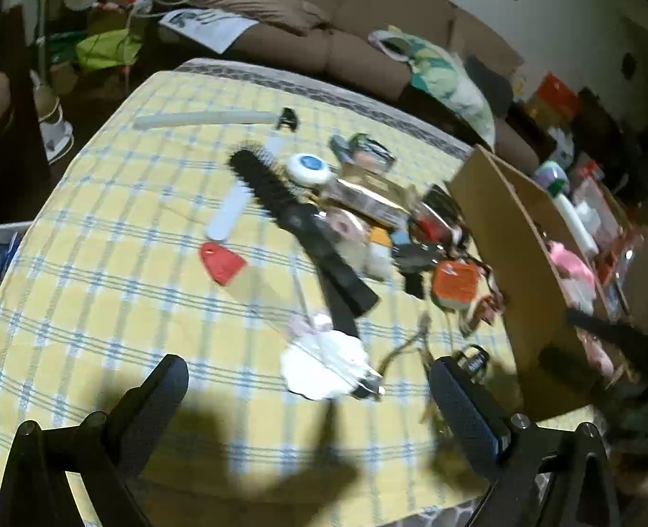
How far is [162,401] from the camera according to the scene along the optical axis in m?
0.075

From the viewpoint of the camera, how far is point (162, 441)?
122 mm

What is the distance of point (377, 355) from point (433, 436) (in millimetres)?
81

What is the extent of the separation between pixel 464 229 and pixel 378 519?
0.910 ft

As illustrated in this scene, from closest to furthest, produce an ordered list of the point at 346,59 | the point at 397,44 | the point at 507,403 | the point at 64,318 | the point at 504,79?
the point at 64,318 → the point at 507,403 → the point at 346,59 → the point at 397,44 → the point at 504,79

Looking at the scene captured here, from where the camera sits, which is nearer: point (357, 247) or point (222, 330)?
point (222, 330)

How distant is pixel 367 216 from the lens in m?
0.265

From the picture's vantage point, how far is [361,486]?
0.145 metres

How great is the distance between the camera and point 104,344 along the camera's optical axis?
0.136 metres

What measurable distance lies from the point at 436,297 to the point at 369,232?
0.089 metres

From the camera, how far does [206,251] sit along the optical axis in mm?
198

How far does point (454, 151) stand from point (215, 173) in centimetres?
50.3

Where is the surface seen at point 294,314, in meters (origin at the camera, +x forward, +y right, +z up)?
(0.199, -0.020, -0.035)

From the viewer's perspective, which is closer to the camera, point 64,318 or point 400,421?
point 64,318

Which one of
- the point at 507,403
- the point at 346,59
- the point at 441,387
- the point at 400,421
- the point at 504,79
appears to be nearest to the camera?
the point at 441,387

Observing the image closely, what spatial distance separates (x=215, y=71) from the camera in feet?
1.246

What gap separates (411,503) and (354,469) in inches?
2.22

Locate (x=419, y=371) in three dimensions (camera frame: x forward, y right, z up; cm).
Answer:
(21.0, 7.6, -8.4)

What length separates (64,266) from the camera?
14.6cm

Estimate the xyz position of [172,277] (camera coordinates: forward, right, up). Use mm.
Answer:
(179, -103, -9)

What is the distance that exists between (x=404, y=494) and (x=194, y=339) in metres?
0.178

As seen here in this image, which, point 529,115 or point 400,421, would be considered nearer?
point 400,421

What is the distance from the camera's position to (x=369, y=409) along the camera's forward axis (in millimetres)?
179
